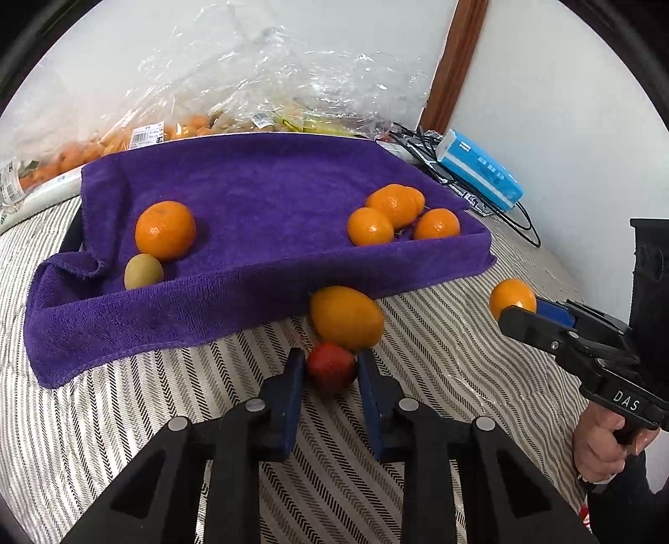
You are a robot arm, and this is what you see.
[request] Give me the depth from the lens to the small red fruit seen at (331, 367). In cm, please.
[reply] 10.9 centimeters.
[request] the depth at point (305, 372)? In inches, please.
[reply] 4.4 inches.
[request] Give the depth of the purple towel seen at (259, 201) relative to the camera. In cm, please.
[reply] 20.5 centimeters.
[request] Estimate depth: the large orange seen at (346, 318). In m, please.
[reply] 0.122 meters.
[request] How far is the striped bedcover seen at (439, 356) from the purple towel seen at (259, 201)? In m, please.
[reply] 0.184 meters.
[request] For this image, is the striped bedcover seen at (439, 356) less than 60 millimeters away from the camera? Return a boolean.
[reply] False
